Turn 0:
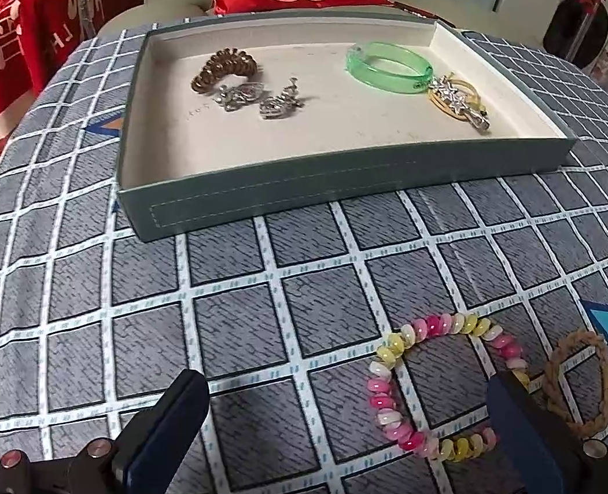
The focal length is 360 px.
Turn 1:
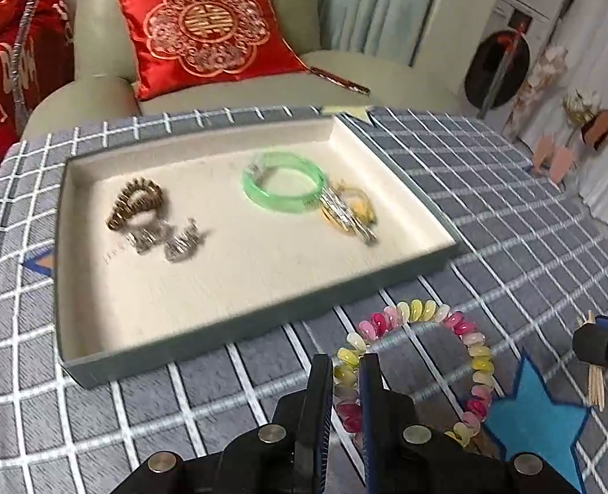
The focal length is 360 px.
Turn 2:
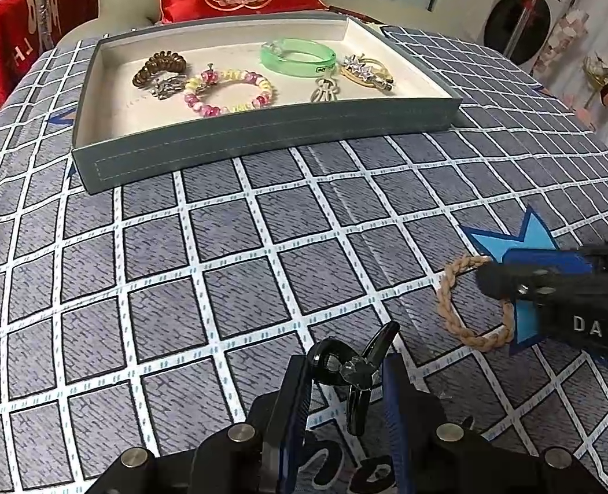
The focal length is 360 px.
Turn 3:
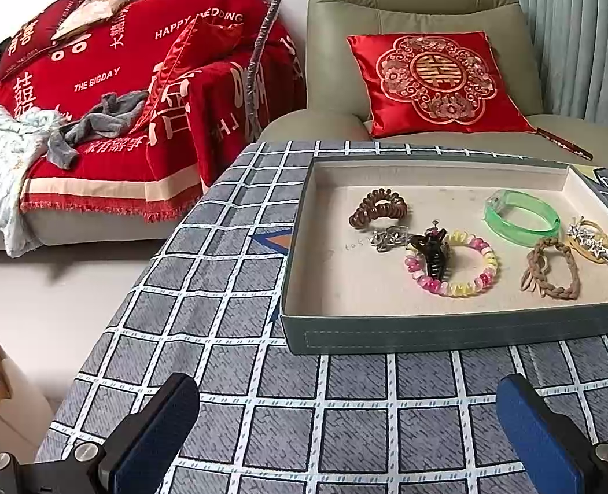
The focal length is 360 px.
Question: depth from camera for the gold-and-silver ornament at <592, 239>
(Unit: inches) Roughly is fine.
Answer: 10

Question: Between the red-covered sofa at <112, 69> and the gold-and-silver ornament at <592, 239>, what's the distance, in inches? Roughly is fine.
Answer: 70

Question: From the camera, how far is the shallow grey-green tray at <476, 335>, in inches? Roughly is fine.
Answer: 7

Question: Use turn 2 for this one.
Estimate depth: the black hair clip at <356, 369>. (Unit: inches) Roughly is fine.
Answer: 5

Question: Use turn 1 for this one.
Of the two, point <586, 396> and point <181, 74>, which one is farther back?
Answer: point <181, 74>

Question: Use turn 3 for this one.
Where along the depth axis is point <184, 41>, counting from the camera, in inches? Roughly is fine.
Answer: 34

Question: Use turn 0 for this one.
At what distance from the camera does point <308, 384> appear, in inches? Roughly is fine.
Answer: 5

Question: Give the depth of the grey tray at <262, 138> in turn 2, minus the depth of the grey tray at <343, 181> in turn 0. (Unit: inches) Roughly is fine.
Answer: 2

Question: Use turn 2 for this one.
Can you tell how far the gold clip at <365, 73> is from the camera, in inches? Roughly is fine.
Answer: 12

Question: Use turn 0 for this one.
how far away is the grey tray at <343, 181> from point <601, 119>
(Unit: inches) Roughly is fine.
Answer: 16

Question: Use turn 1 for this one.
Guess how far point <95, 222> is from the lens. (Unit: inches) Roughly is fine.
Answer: 10

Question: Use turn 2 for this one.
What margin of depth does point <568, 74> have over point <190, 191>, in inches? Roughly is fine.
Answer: 53

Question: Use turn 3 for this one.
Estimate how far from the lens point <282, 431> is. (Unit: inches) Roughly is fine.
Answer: 7

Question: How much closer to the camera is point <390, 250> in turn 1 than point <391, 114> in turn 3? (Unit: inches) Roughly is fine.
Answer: 19

